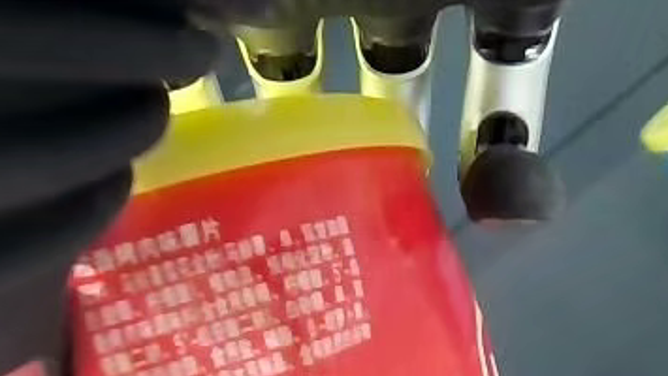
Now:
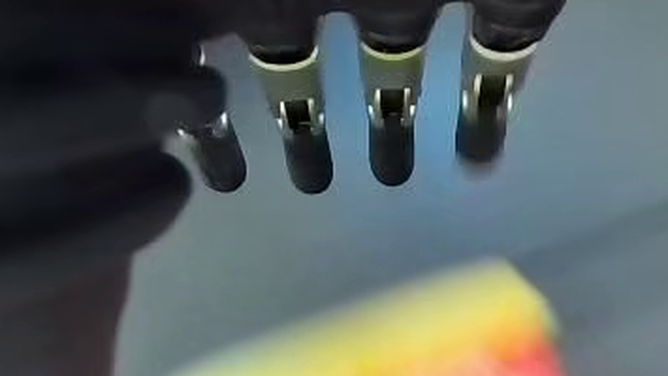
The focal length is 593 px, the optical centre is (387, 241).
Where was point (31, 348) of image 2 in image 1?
on the gripper
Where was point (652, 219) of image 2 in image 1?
hidden
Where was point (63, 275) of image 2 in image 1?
on the gripper
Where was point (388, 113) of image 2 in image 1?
moved
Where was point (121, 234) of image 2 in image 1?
on the gripper
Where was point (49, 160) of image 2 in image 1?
on the gripper
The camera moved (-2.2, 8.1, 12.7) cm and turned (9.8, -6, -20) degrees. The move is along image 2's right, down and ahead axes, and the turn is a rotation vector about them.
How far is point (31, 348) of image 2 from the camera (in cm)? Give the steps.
Same point in image 1: it moves with the camera, so can't triangulate
Depth ≈ 5.6 cm
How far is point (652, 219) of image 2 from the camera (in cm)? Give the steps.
Same point in image 1: hidden, so can't triangulate
Depth ≈ 27.5 cm
